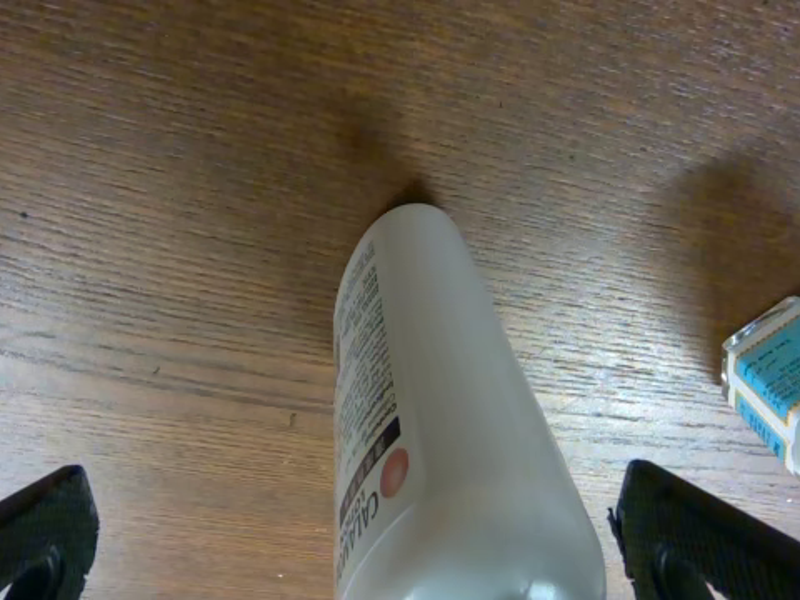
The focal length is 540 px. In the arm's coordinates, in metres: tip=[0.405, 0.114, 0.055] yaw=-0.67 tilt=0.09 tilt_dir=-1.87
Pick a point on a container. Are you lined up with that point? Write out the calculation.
Container: pixel (462, 522)
Spot straight below the gripper: (350, 299)
Gap right in the image ≈ 0.014 m
Gap up in the image ≈ 0.016 m (as if seen from straight overhead; perspective puts the point's pixel below the landing spot)
Image right, in the arm's axes = (cos(yaw), sin(yaw)) = (cos(-0.67), sin(-0.67)) = (0.784, -0.621)
Image up, in the arm's axes = (-sin(yaw), cos(yaw)) = (0.621, 0.784)
Move = gap right × image right + gap up × image up = 0.014 × (0.784, -0.621) + 0.016 × (0.621, 0.784) = (0.021, 0.004) m
Target = tip + move = (0.405, 0.114) + (0.021, 0.004) = (0.426, 0.118) m
Length of the move = √(0.021² + 0.004²) = 0.021 m
Lined up (within 0.02 m)? 0.021 ≥ 0.02, so no
